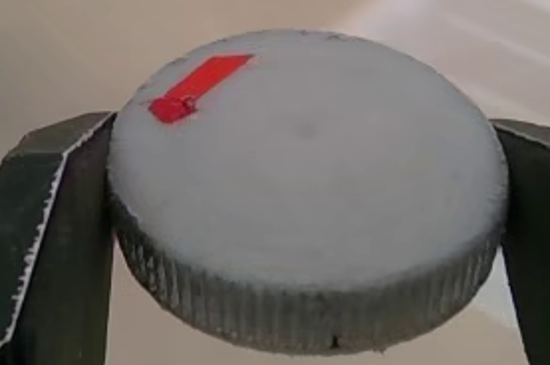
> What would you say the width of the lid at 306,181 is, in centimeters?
approx. 4.5 centimeters
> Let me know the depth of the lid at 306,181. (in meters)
approx. 0.089 meters
